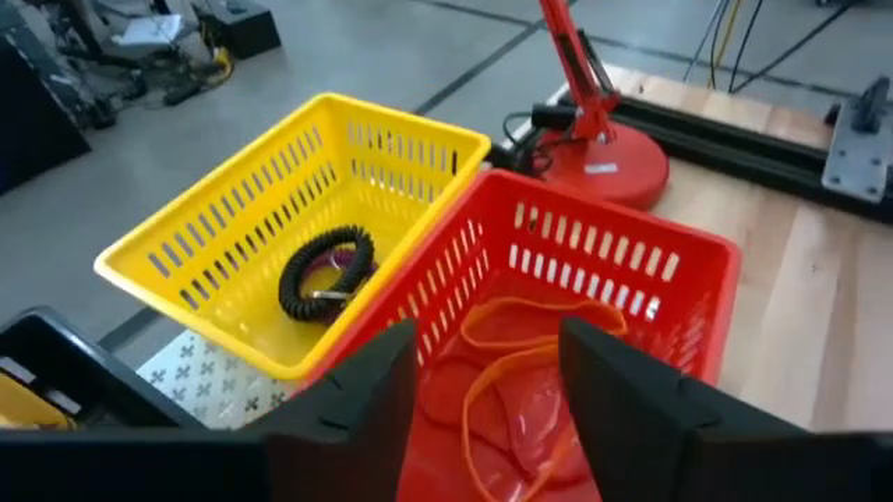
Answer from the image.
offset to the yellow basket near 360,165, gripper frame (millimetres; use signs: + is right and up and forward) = -67, 12, 186
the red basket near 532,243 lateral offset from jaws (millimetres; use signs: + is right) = 29
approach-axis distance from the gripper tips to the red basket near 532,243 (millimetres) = 113
